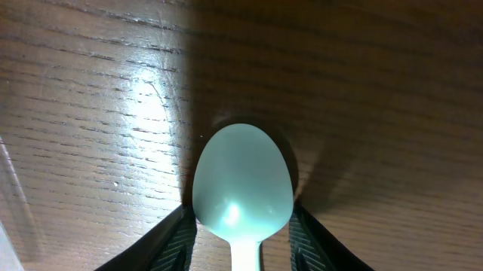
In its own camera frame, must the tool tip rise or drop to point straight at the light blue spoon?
up
